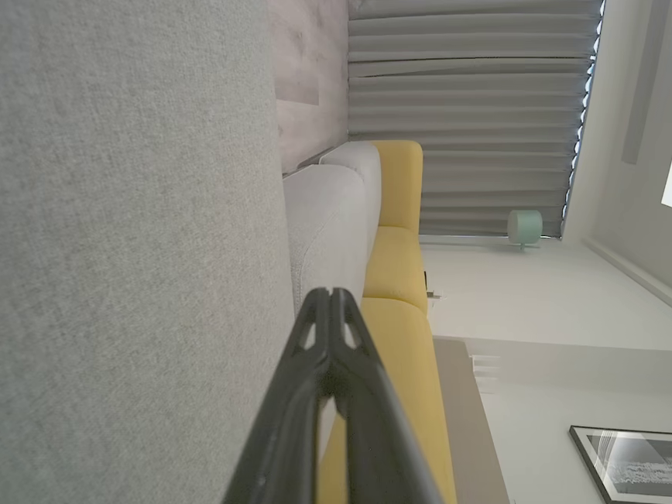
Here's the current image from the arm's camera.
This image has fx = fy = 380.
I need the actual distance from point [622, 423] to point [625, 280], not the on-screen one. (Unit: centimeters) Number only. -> 132.6
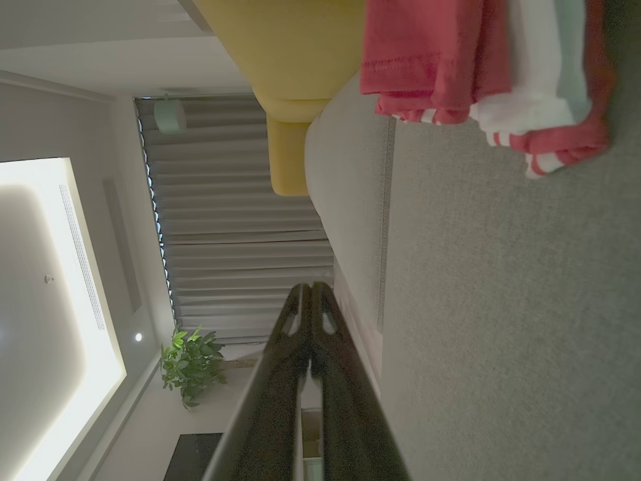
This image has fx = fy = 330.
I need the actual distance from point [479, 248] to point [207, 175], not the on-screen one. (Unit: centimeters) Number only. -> 363.2
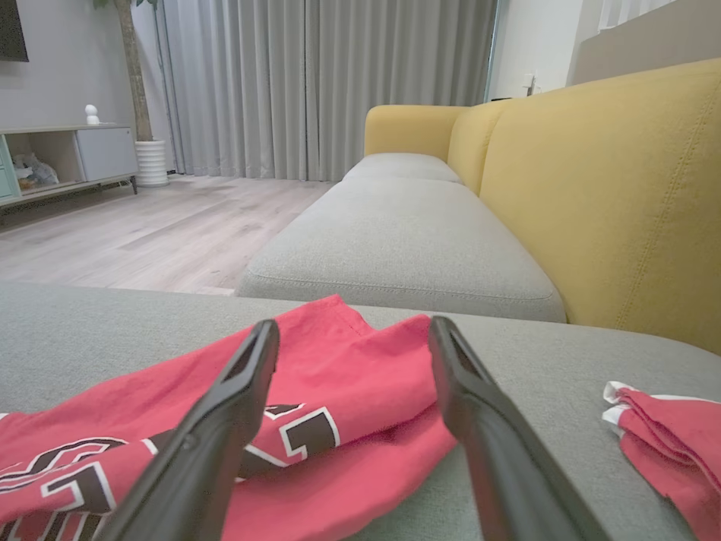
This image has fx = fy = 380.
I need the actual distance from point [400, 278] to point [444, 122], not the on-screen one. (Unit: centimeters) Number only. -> 224.4
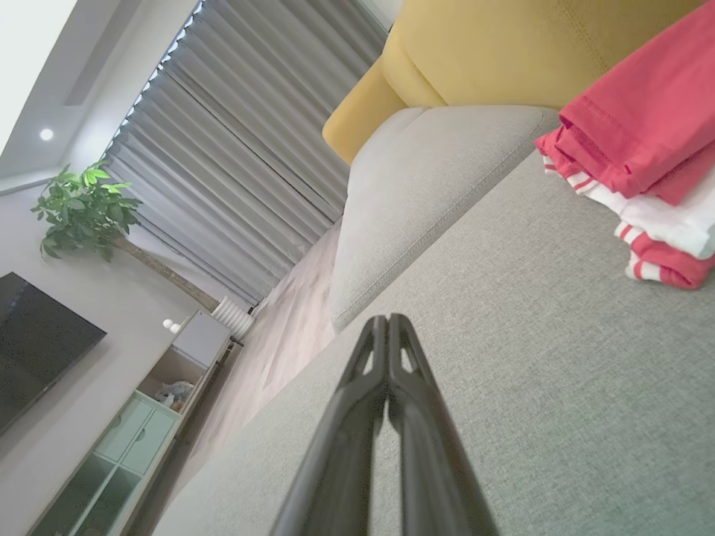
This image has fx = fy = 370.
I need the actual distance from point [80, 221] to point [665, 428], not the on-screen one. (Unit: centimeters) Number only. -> 361.6
